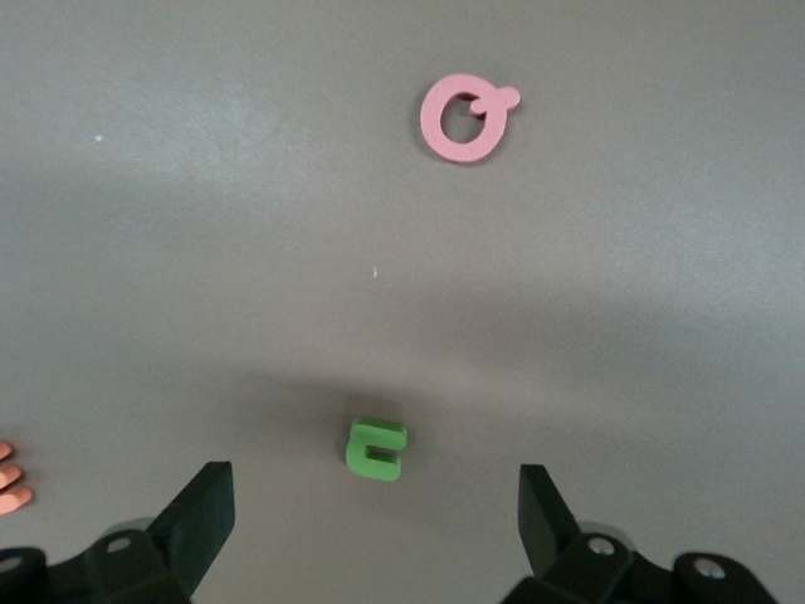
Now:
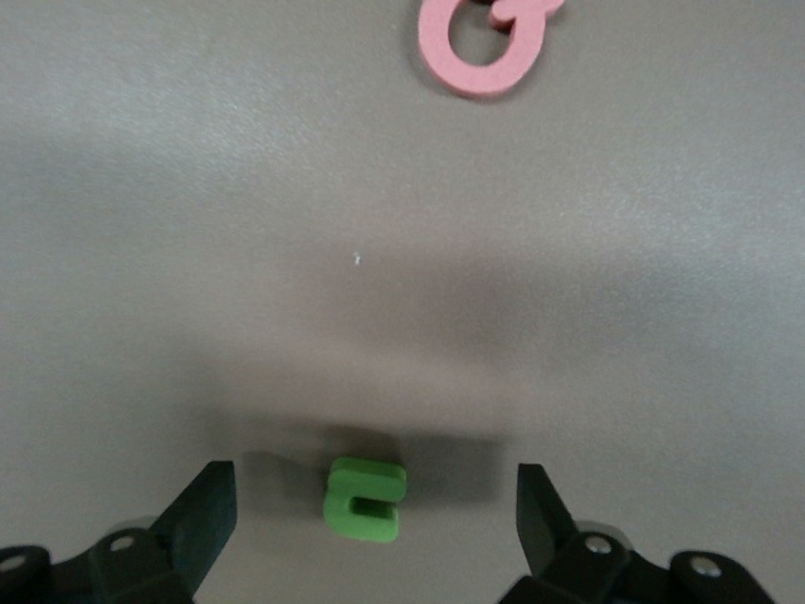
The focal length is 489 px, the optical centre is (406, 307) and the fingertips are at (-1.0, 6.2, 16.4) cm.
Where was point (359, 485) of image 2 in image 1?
[371, 436]
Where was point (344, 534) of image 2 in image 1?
[359, 472]
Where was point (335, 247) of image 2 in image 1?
[358, 264]
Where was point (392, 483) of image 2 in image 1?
[396, 436]
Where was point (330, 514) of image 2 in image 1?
[349, 457]
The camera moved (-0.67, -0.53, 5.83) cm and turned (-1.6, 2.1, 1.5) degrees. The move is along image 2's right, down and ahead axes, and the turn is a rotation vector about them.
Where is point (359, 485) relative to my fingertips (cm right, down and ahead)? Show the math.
Same point in image 1: (371, 436)
Lens distortion: small
Corrected for the turn = (371, 436) rotated by (1.6, -2.1, -1.5) degrees = (356, 423)
Disparity in y = 423 - 485 = -62 px
Pixels from centre = 423 - 307 = 116 px
Depth = (focal length * move down - pixels from centre * move ahead) / disparity = (489 * (-0.53) - 116 * 5.83) / (-62) = (-259.17 - 676.28) / (-62) = -935.45 / (-62) = 15.1 cm
Right of the camera = (x - centre x) * depth / focal length = (359 - 406) * 15.1 / 489 = -1.5 cm
Down from the camera = (y - centre y) * depth / focal length = (485 - 307) * 15.1 / 489 = 5.5 cm
From the fingertips = (right, down, depth) - fingertips = (-1.5, 5.5, 15.1) - (-1.0, 6.2, 16.4) = (-0.5, -0.7, -1.3) cm
Would the fingertips close on that exact spot? yes
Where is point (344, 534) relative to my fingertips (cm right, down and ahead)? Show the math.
Same point in image 1: (359, 472)
Lens distortion: small
Corrected for the turn = (359, 472) rotated by (1.6, -2.1, -1.5) degrees = (345, 459)
Disparity in y = 459 - 534 = -75 px
Pixels from centre = 459 - 307 = 152 px
Depth = (focal length * move down - pixels from centre * move ahead) / disparity = (489 * (-0.53) - 152 * 5.83) / (-75) = (-259.17 - 886.16) / (-75) = -1145.33 / (-75) = 15.3 cm
Right of the camera = (x - centre x) * depth / focal length = (344 - 406) * 15.3 / 489 = -1.9 cm
Down from the camera = (y - centre y) * depth / focal length = (534 - 307) * 15.3 / 489 = 7.1 cm
From the fingertips = (right, down, depth) - fingertips = (-1.9, 7.1, 15.3) - (-1.0, 6.2, 16.4) = (-0.9, 0.9, -1.1) cm
Would the fingertips close on that exact spot? yes
